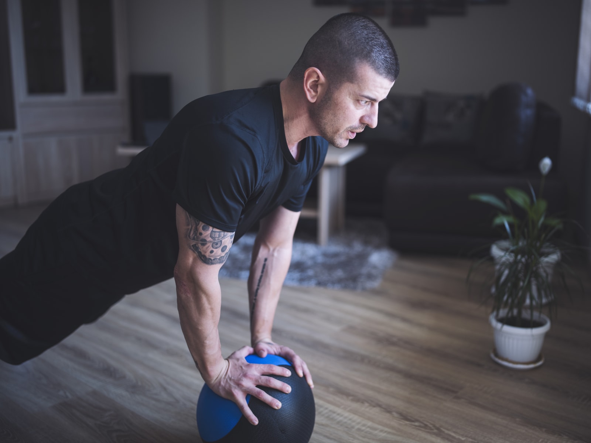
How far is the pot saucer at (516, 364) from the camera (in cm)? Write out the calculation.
Endpoints: (490, 357), (544, 361)
Real size: about 20.2 cm
Size in the image = sqrt((544 - 490)^2 + (361 - 357)^2) = 54 px
Focal length: about 560 px
Depth = focal length * real size / size in the image = 560 * 20.2 / 54 = 209.5 cm
